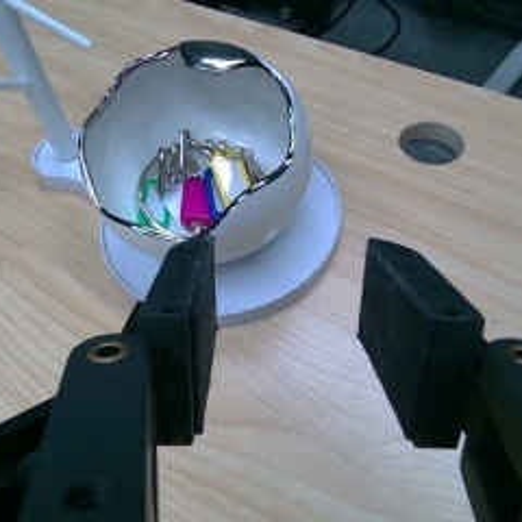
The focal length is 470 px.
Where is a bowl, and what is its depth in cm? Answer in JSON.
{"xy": [199, 92], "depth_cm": 31.9}
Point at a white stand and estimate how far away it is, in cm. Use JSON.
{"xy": [55, 157], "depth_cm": 38.1}
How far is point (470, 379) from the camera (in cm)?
7.4
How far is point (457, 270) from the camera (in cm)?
30.5
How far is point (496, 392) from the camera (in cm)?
6.5
